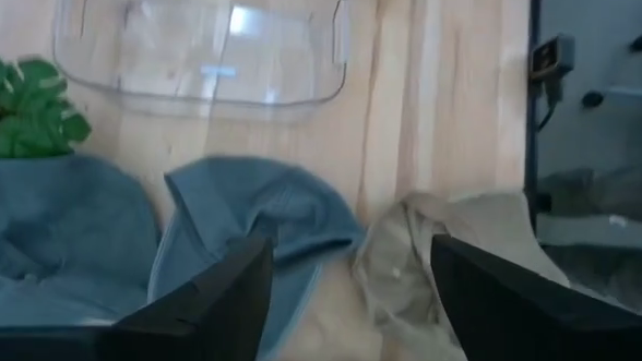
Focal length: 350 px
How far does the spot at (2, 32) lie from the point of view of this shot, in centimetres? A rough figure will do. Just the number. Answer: 38
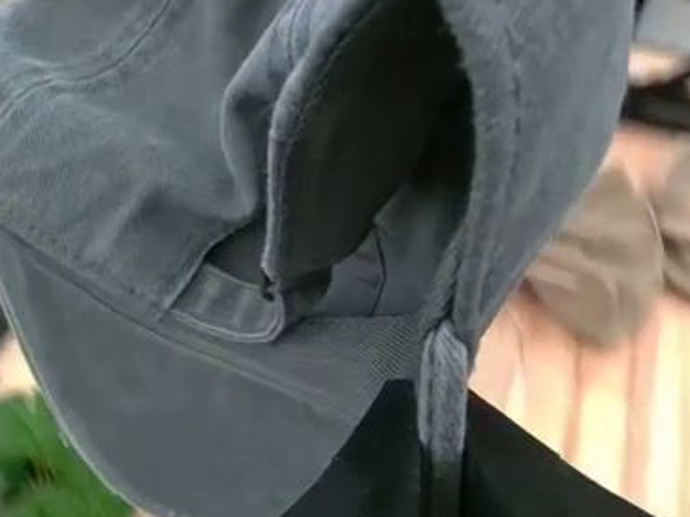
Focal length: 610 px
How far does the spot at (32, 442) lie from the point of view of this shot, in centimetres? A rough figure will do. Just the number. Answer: 35
